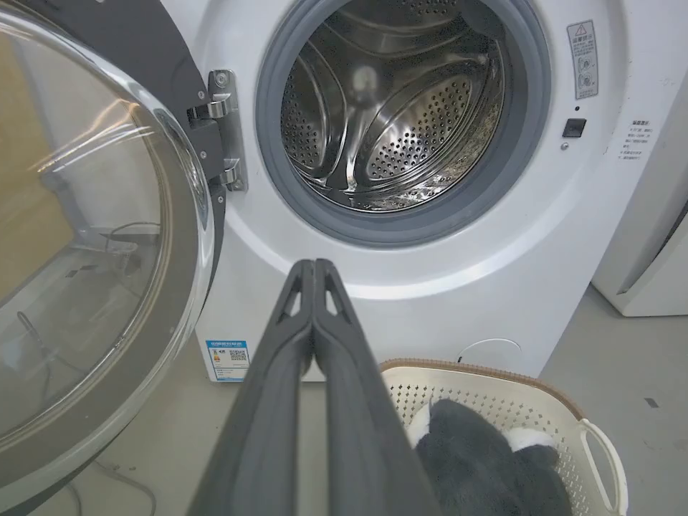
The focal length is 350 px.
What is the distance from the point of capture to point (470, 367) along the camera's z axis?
53.5 cm

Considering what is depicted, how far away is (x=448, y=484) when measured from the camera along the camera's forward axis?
1.466ft

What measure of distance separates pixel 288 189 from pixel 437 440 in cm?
38.1

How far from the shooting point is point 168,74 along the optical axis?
0.283 metres

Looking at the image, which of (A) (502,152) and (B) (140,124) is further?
(A) (502,152)

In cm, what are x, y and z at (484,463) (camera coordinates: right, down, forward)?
(17.6, 25.8, 44.9)

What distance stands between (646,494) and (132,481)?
2.590ft

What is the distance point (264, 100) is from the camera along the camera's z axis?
383 mm

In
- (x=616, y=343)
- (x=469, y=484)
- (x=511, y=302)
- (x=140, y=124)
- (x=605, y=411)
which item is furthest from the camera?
(x=616, y=343)

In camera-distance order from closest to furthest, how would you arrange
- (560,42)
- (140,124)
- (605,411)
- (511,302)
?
(140,124) → (560,42) → (511,302) → (605,411)

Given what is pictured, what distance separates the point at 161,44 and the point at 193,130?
7.9cm

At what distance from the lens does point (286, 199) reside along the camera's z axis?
0.456m

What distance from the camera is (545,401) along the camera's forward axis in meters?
0.513

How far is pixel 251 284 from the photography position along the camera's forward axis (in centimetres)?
50.7

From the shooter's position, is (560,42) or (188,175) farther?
(560,42)

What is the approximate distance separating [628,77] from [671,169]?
463mm

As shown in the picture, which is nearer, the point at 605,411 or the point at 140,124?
the point at 140,124

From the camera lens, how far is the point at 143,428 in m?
0.595

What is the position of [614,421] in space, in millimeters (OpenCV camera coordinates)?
(480, 290, 636)

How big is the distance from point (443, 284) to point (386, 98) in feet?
1.433

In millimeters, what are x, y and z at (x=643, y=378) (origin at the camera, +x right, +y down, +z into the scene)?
(595, 239, 710)

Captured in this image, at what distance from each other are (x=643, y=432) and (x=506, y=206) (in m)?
0.500

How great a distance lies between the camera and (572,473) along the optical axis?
0.467 m
